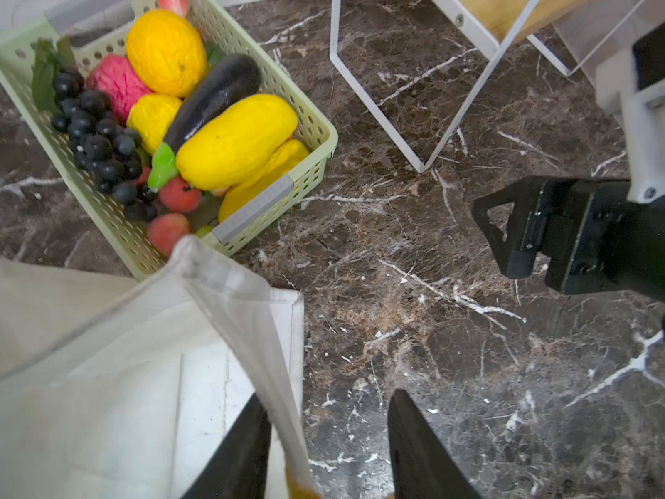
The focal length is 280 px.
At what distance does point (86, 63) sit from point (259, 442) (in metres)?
0.439

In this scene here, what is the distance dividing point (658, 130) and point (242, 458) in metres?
0.250

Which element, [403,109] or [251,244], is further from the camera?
[403,109]

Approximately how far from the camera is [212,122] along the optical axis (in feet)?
0.800

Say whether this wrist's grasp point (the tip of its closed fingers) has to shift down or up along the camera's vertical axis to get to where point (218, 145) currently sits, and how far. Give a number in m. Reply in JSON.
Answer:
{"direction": "up", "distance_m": 0.133}

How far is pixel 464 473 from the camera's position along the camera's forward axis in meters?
0.269

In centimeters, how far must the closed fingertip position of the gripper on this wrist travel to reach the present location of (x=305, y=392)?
20.3

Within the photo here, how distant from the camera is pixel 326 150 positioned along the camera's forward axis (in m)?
0.259

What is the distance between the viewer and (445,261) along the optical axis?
0.326m

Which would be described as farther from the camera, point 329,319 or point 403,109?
point 403,109

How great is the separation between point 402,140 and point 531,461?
35.4 centimetres

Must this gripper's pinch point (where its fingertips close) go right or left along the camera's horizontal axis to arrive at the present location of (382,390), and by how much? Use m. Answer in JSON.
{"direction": "right", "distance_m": 0.053}

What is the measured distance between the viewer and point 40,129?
9.63 inches

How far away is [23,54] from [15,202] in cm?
14.5

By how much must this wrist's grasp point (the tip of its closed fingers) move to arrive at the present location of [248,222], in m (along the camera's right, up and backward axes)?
(-0.070, 0.073, -0.147)

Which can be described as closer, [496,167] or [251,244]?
[251,244]

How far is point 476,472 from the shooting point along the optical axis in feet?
0.886

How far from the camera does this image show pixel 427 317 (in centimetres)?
30.7

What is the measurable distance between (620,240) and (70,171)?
407mm

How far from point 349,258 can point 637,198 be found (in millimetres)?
223

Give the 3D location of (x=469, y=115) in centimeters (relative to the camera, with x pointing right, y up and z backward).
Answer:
(18.8, 17.1, -38.5)

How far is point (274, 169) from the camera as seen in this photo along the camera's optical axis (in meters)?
0.286

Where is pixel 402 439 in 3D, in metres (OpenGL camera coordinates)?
(0.020, -0.051, -0.080)

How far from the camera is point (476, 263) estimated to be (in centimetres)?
32.8

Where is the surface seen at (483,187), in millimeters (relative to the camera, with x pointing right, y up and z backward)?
(190, 73, -356)
